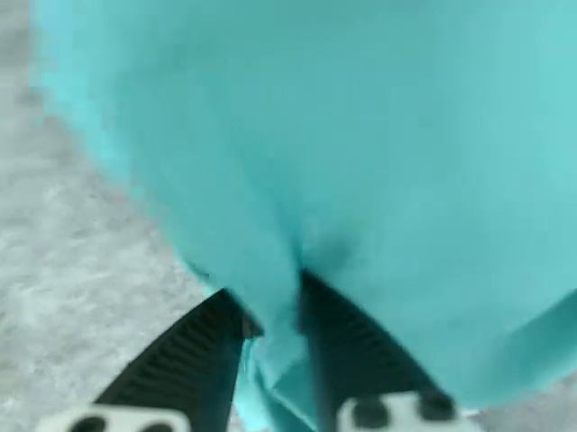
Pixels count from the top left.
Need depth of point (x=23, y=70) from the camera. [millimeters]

86

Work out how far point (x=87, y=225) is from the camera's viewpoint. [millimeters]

106

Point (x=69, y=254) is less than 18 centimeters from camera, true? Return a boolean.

True

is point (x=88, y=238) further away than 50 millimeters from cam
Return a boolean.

True

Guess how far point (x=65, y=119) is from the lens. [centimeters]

9

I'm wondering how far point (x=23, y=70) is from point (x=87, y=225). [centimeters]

4

